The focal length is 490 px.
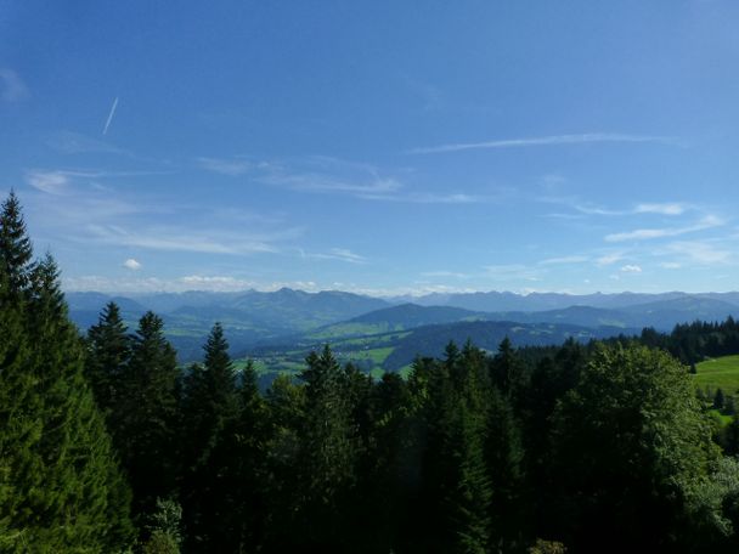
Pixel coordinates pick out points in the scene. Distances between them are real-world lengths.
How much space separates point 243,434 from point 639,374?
102 ft

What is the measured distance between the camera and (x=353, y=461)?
37156 millimetres

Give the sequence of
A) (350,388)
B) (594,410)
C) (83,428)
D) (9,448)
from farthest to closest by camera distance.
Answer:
(350,388) > (594,410) > (83,428) > (9,448)

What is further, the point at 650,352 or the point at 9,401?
the point at 650,352

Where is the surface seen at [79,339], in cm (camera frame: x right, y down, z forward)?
(-2139, 462, 3584)

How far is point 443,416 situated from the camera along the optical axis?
3728 centimetres

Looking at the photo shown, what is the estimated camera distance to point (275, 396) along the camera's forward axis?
4359cm

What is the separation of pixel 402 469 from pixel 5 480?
26.3 m

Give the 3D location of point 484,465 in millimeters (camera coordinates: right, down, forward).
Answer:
(8521, 14022, 36031)

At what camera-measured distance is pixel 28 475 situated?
2020cm

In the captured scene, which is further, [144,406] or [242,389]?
[242,389]

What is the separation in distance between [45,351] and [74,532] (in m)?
8.74

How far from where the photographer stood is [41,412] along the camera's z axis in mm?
21453

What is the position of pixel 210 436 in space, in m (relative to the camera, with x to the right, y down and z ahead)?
(-12.34, 12.43, 37.78)

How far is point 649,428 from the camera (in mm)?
33562

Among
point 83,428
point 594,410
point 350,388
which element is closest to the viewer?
point 83,428

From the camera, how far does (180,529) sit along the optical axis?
3488 centimetres

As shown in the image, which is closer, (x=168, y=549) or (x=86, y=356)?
(x=168, y=549)

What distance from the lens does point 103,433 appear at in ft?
91.5

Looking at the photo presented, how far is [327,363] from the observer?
39750 mm

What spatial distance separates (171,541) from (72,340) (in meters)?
13.4

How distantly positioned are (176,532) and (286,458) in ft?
27.6

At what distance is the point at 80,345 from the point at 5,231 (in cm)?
953
